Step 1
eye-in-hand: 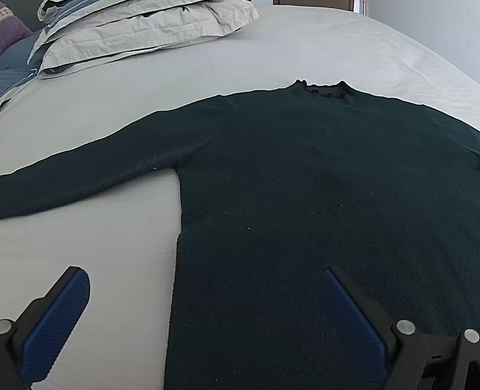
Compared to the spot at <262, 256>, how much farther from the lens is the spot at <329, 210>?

Around 37 millimeters.

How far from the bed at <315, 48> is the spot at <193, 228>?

Around 651 millimeters.

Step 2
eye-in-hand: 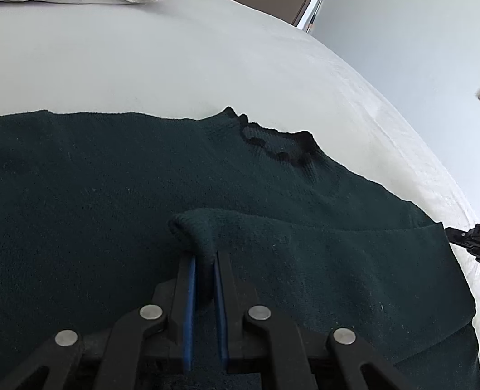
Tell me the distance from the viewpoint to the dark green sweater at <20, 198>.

Around 107 millimeters.

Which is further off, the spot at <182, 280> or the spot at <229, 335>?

The spot at <182, 280>.

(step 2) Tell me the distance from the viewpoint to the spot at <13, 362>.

Around 63 millimeters.

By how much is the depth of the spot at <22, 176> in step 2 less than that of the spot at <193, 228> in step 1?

133 millimeters.

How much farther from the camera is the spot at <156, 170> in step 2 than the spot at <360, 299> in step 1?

76 millimeters.

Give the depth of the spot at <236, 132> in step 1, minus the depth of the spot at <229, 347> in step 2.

289 millimeters.

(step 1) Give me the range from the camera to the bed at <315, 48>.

Around 667 millimeters.

